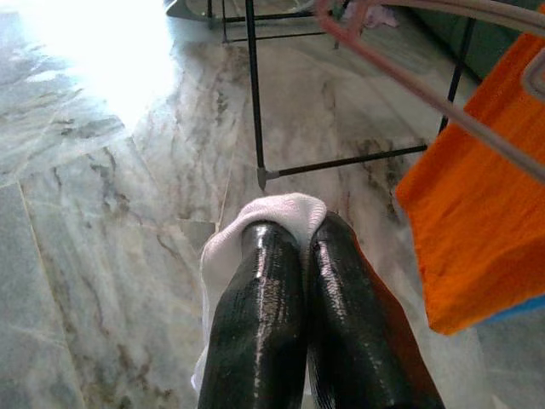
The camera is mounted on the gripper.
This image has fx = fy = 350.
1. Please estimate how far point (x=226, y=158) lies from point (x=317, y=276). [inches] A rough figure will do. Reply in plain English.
The distance separating point (x=226, y=158) and point (x=317, y=276) is roughly 37 in.
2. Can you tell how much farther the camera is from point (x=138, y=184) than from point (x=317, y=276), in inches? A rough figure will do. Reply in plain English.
Point (x=138, y=184) is farther from the camera than point (x=317, y=276) by 33 in.
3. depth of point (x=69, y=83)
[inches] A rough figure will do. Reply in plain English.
The scene depth at point (x=69, y=83) is 43 in.
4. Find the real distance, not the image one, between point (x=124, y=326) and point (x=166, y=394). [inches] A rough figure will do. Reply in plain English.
Point (x=166, y=394) lies at a distance from point (x=124, y=326) of about 6 in.
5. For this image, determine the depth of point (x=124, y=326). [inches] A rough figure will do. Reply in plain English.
Point (x=124, y=326) has a depth from the camera of 28 in.
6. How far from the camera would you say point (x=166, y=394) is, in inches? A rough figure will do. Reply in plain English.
The camera sees point (x=166, y=394) at a depth of 26 in.
